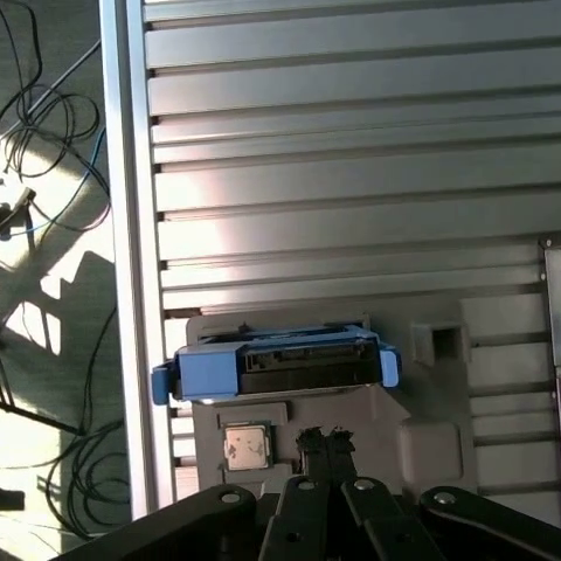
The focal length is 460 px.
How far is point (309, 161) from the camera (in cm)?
37.2
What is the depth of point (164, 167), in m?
0.378
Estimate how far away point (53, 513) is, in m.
1.189
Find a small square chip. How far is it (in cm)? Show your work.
Location: (246, 447)
Edge pixels: (223, 448), (270, 446)
Span in the image = sqrt((270 - 223)^2 + (448 - 446)^2) = 47 px
Physical span ≈ 3.5 cm
Depth = focal length * physical span / span in the image = 460 * 3.5 / 47 = 34.3 cm
